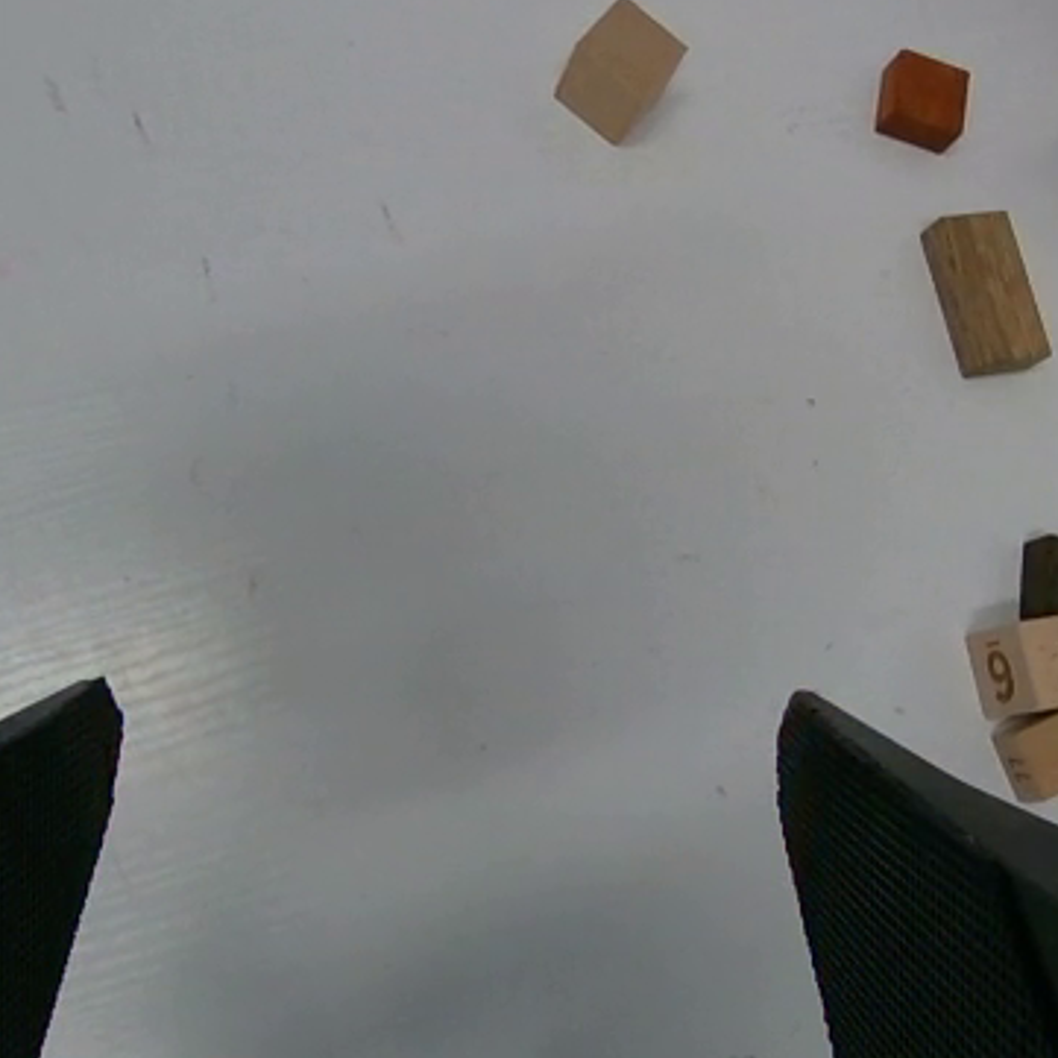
Seen from the wrist camera, is moving the orange-brown block located at <921, 92> toward the tan cube located at <622, 63> a move to the right or to the left?
left
Does the tan cube located at <622, 63> have a width smaller than 0.02 metres? True or false?
False
Assess: is the orange-brown block located at <921, 92> too wide for a finger spread of 0.017 metres? True or false?
True
